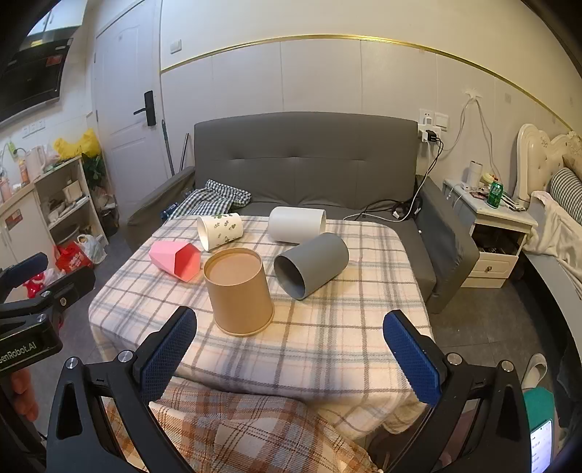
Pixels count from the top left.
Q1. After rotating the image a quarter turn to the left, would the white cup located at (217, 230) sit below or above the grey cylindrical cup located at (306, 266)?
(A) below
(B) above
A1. (A)

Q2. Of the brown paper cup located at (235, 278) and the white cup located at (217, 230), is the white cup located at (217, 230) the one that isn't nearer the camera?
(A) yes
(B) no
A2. (A)

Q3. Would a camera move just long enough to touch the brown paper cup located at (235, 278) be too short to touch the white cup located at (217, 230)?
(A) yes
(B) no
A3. (A)

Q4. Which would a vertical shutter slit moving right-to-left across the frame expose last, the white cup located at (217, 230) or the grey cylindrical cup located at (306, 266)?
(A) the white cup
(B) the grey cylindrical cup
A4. (A)

